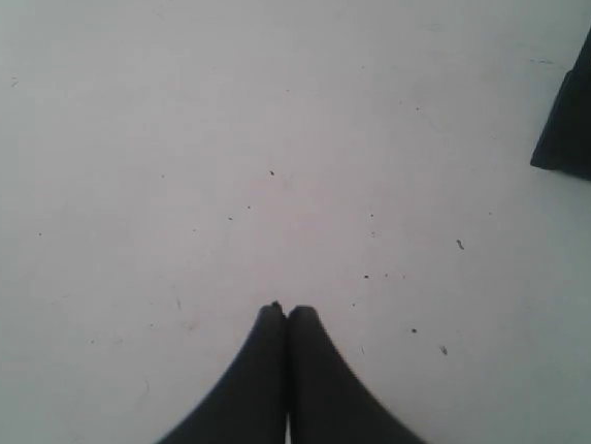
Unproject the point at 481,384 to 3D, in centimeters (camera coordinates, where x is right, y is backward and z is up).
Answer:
(9.0, -25.5, -7.9)

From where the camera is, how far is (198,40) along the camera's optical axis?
0.477 meters

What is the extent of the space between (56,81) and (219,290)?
0.265 m

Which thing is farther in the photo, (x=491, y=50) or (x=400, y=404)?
(x=491, y=50)

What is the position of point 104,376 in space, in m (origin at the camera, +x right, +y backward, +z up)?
(-0.095, -0.253, -0.076)

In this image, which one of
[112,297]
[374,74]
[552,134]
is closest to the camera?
[112,297]

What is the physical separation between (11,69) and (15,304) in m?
0.254

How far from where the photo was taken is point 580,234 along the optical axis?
1.057 feet

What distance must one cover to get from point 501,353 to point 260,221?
0.513ft

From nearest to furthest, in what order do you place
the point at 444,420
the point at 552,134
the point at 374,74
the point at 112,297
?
the point at 444,420 < the point at 112,297 < the point at 552,134 < the point at 374,74

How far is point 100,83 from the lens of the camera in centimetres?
42.9

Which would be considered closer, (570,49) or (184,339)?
(184,339)

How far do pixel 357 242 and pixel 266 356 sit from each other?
0.755ft

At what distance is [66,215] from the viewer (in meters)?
0.329

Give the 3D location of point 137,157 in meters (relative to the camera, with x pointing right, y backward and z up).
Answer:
(-0.115, -0.367, 0.047)

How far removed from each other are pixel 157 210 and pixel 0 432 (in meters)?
0.149

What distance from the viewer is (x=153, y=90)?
42.3cm

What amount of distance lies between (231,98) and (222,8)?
0.510 ft

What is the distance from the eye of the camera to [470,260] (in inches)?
12.09

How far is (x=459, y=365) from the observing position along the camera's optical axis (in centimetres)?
26.1

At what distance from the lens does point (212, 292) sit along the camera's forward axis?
11.42 inches

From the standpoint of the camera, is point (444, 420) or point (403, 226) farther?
point (403, 226)

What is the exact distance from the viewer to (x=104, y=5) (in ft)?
1.690
